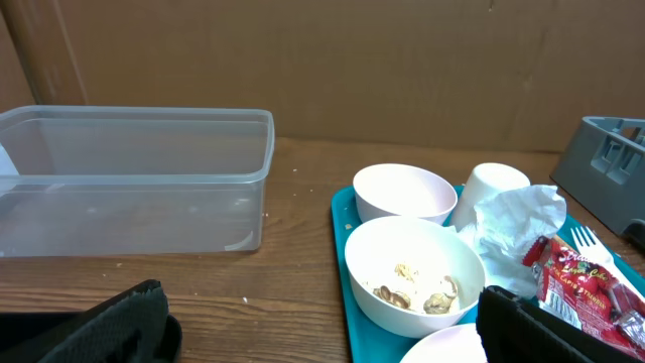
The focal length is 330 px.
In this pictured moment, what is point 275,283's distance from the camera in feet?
1.02

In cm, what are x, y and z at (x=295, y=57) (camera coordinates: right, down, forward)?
(-4.5, -20.2, 53.1)

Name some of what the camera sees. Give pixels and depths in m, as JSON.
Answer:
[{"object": "wrapper", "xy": [579, 287], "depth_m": 0.264}, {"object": "tub", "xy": [131, 182], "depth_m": 0.277}]

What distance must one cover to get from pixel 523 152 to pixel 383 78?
30.9cm

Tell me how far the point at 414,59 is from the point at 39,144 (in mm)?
546

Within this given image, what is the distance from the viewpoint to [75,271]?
306 millimetres

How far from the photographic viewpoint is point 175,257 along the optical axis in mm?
331

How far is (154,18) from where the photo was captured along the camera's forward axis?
499mm

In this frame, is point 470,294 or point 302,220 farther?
point 302,220

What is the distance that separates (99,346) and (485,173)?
0.36 metres

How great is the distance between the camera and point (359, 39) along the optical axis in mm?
516

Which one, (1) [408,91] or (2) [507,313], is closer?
(2) [507,313]

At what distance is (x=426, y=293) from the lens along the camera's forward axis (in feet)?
0.96

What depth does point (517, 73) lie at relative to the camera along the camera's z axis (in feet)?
1.79

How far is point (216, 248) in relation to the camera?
33.9 centimetres

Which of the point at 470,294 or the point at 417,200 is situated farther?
the point at 417,200

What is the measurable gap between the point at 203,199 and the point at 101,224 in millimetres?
102

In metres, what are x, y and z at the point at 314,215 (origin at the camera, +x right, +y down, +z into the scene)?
(-0.011, 0.041, 0.408)
